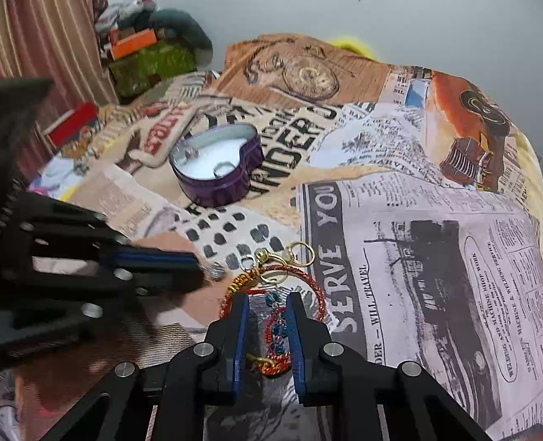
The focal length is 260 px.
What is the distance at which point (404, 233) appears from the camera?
17.8cm

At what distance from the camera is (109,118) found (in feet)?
2.651

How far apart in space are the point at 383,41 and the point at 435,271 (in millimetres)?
1312

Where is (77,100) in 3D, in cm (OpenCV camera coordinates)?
(-130.2, -85.2, 122.2)

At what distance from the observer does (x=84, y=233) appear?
0.375ft

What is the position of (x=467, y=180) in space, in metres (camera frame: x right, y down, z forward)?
(0.242, -0.054, 0.245)

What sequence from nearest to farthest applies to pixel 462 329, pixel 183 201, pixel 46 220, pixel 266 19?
pixel 46 220 → pixel 462 329 → pixel 183 201 → pixel 266 19

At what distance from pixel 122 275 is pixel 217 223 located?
8.4cm

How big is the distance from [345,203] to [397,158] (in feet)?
0.313

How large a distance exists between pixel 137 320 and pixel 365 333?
0.127 meters

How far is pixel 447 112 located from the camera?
43.5 cm

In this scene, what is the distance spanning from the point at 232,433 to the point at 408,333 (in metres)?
0.110

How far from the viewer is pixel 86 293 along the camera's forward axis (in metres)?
0.087

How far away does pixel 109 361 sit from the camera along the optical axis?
0.099 metres

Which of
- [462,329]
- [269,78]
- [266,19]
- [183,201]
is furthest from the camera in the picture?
[266,19]

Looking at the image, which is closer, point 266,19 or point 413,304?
point 413,304

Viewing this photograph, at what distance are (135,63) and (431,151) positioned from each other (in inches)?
63.16

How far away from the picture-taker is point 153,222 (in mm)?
230

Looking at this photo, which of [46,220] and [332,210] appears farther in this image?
[332,210]

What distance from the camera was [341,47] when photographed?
43.13 inches

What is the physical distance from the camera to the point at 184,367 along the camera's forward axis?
0.208 ft

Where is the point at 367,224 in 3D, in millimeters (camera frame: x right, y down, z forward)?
(71, 2, 180)

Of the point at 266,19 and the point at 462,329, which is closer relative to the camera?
the point at 462,329
